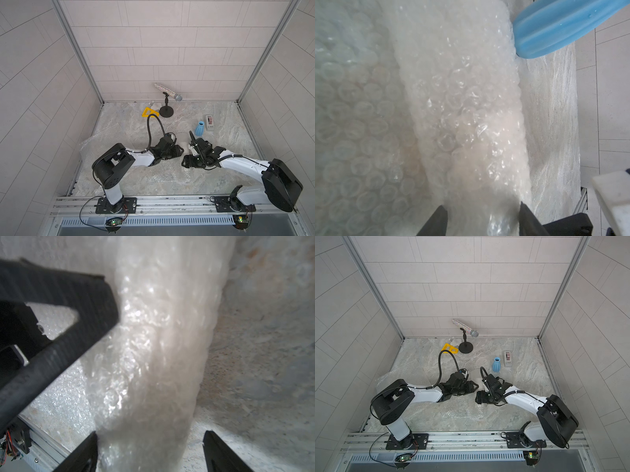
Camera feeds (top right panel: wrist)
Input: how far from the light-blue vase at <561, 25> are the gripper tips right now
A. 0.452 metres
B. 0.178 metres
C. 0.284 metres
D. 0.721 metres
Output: B
